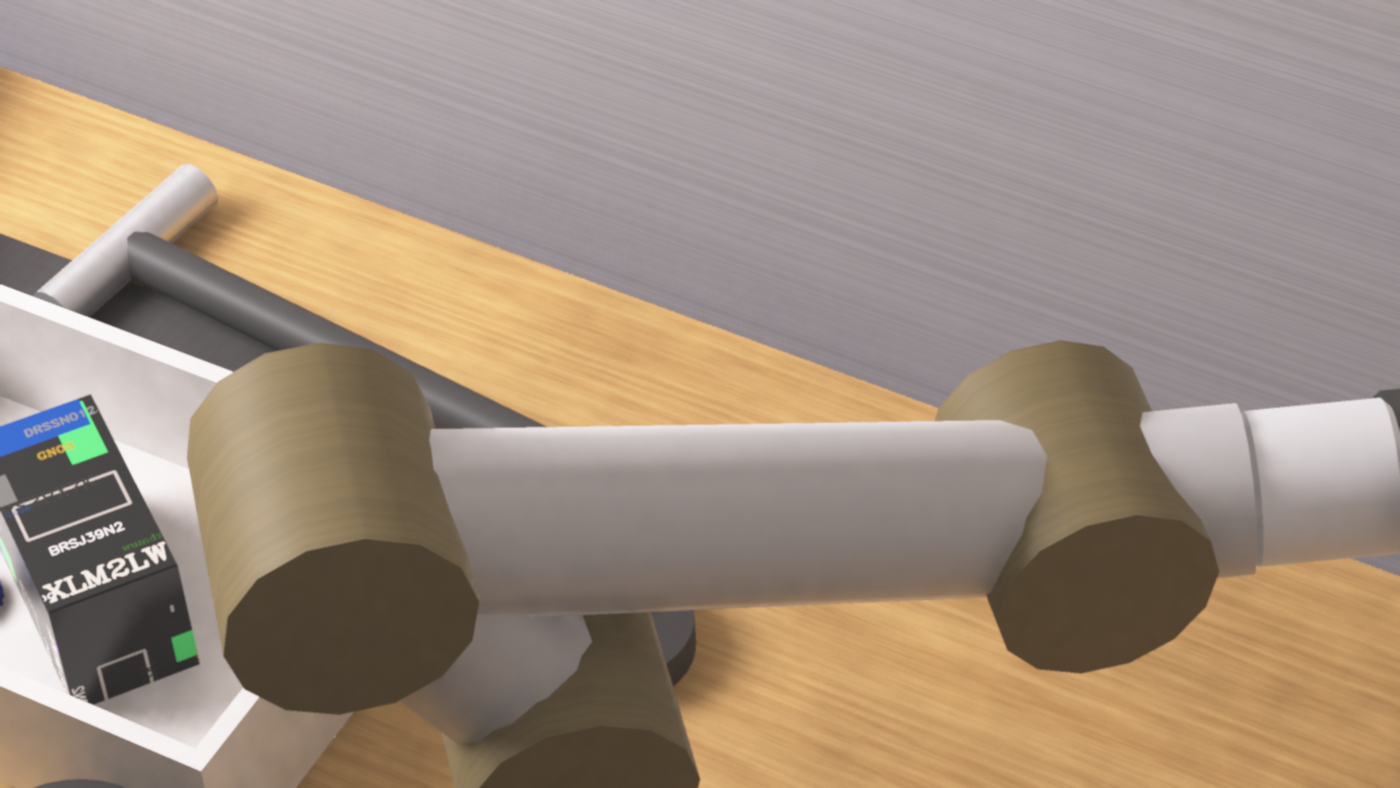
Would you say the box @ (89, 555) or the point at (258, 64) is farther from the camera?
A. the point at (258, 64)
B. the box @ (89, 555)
A

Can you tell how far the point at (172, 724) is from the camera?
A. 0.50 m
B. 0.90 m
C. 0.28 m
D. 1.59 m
D

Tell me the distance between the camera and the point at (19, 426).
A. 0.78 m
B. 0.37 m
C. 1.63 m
C

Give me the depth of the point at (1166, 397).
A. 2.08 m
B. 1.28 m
A

